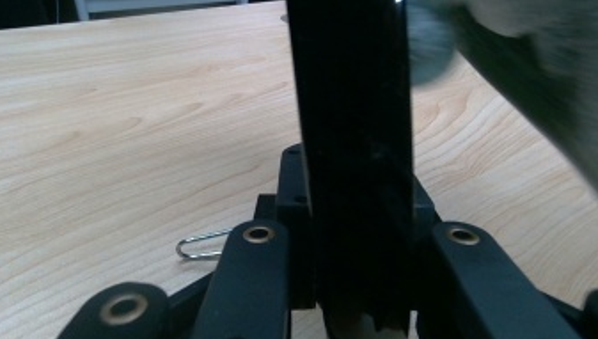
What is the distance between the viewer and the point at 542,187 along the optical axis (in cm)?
26.7

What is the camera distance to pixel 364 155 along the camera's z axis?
2.51 inches

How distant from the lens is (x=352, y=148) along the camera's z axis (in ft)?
0.208

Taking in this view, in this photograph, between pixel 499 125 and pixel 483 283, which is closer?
pixel 483 283

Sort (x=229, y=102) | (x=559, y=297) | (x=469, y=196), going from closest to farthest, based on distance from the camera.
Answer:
(x=559, y=297), (x=469, y=196), (x=229, y=102)

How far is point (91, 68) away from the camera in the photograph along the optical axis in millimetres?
345

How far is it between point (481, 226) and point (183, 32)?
1.198ft

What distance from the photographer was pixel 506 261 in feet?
0.223

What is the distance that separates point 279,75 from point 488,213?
0.721ft

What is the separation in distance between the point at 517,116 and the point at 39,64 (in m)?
0.435

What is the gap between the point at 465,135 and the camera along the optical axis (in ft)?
1.019

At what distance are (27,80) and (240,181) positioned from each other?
0.221 m

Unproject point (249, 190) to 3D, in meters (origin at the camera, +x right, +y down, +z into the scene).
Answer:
(-0.031, 0.013, 0.238)

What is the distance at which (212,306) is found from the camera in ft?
0.190

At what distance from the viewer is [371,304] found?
7.4 centimetres

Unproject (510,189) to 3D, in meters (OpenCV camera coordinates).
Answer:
(0.144, 0.013, 0.261)

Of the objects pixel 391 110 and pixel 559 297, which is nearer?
pixel 391 110

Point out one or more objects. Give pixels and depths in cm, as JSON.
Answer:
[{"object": "plate", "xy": [354, 118], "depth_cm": 6.2}, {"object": "paperclip", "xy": [199, 247], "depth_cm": 20.2}]
